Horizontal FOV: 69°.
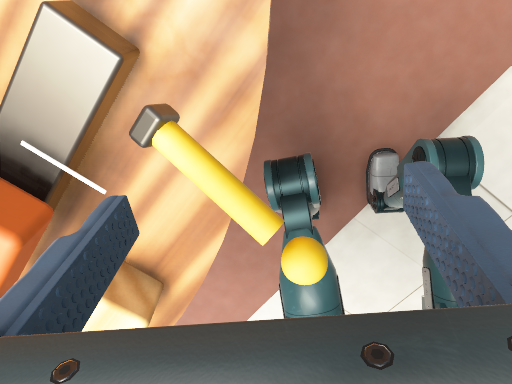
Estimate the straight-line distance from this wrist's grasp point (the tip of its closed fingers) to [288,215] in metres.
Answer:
0.553

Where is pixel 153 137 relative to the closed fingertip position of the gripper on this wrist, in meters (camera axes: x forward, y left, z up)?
(0.066, 0.063, 0.036)

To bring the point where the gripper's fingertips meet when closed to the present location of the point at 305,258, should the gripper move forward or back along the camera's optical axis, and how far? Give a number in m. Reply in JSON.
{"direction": "forward", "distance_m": 0.052}

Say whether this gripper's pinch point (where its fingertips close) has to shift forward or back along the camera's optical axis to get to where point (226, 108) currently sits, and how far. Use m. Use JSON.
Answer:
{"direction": "forward", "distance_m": 0.150}

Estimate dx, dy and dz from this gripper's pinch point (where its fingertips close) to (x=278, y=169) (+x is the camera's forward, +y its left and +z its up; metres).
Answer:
(0.555, -0.040, 0.046)

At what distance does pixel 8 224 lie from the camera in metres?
0.239

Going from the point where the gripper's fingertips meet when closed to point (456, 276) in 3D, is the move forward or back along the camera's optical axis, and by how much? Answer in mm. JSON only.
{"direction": "back", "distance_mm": 53}

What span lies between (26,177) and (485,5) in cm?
109.0

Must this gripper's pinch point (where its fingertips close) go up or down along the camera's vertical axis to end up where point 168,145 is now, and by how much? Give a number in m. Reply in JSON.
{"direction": "up", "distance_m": 0.031}

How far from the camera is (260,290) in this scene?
4.621 feet

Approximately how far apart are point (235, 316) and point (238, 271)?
0.229 meters

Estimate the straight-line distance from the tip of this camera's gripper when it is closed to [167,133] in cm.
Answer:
9.2

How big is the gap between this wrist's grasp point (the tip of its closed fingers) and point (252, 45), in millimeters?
170

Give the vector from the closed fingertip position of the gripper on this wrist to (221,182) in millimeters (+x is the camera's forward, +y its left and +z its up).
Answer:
(61, 22, 9)

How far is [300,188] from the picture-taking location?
696 mm

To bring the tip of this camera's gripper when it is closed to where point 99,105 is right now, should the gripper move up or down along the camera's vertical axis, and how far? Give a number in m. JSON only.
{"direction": "up", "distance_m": 0.066}

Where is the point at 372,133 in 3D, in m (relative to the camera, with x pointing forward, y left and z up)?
(1.102, -0.345, 0.173)

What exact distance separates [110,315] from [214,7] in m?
0.273

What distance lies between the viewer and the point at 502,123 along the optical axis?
1.077m

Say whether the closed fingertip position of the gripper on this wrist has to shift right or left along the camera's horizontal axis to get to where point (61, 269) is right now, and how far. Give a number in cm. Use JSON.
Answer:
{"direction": "left", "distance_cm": 6.1}
